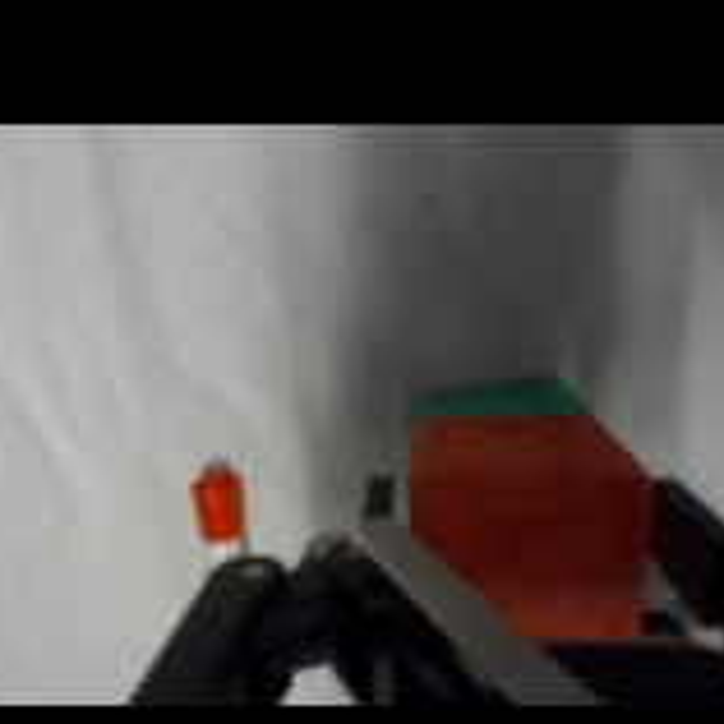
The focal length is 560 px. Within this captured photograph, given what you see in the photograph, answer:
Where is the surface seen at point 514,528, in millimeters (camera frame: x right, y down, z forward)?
(36, 39, 125)

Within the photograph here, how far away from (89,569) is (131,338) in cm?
10.6

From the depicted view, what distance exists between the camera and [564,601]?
12.4cm

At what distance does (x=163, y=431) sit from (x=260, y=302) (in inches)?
2.69

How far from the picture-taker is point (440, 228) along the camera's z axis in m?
0.217

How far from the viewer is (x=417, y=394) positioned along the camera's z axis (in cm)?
22.4

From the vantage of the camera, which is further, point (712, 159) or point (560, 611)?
point (712, 159)

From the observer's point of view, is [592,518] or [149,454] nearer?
[592,518]

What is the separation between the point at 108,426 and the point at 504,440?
17.0 centimetres

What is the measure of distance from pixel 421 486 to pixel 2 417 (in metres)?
0.200

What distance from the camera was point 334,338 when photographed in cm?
22.6

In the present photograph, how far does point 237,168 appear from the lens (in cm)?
22.3

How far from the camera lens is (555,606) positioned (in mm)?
124

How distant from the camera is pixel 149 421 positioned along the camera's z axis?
239 millimetres

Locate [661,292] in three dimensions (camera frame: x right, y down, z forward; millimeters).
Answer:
(116, -27, 210)

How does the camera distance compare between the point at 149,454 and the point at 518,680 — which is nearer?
the point at 518,680

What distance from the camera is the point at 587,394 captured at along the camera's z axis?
0.217 meters
